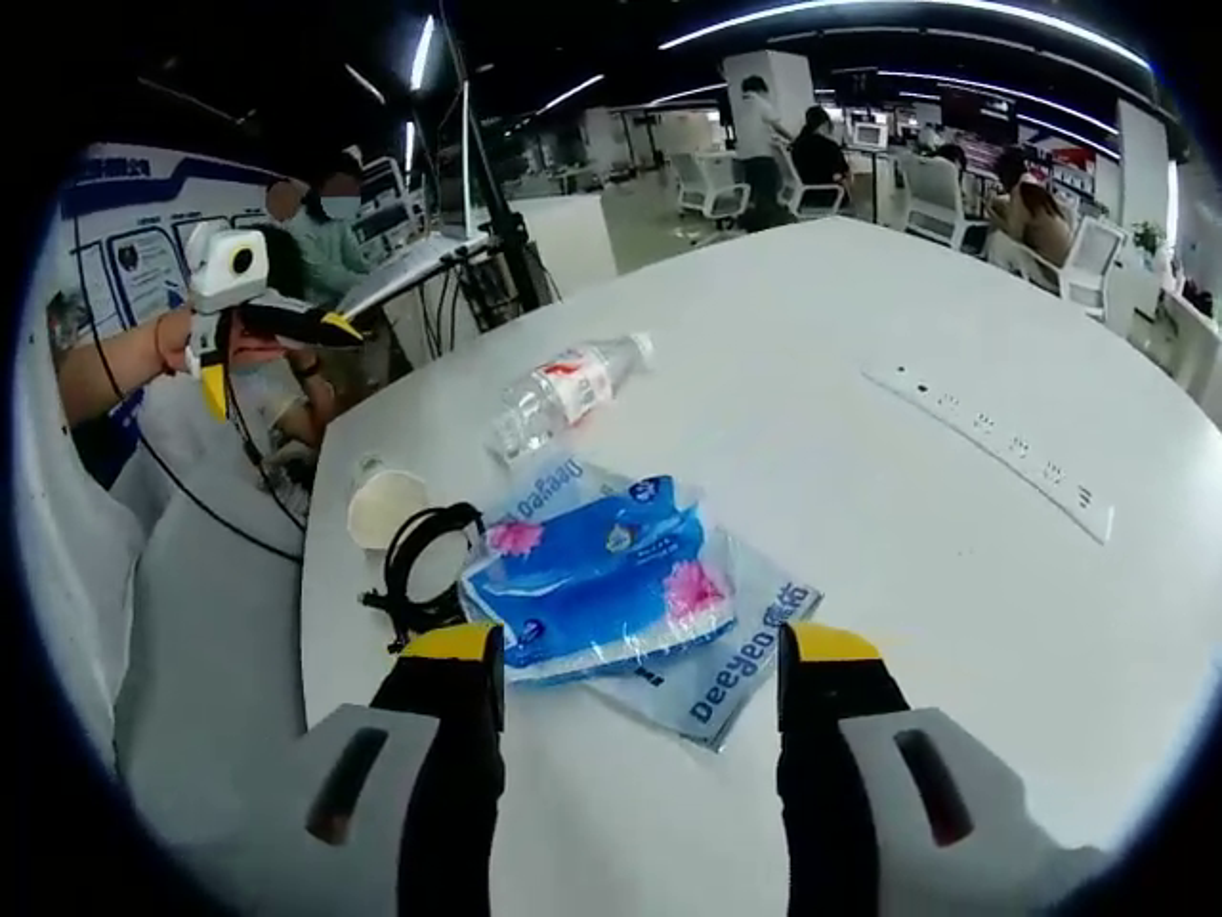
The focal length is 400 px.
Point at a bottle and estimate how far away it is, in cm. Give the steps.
Location: (583, 377)
Endpoints: (549, 361), (584, 414)
Apparent size = sqrt((584 - 549)^2 + (414 - 361)^2) = 64 px
Physical size: about 5.5 cm
Depth = focal length * physical size / apparent size = 400 * 5.5 / 64 = 34.4 cm
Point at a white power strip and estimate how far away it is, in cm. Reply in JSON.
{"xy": [944, 405], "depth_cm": 28.1}
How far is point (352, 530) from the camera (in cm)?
25.8
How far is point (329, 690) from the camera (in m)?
0.196
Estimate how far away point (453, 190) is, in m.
0.484
